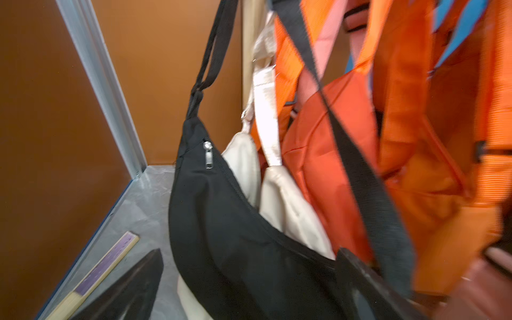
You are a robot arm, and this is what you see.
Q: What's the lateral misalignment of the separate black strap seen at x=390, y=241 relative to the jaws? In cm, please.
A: 9.2 cm to the right
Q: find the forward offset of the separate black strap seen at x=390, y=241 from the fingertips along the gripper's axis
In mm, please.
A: 19 mm
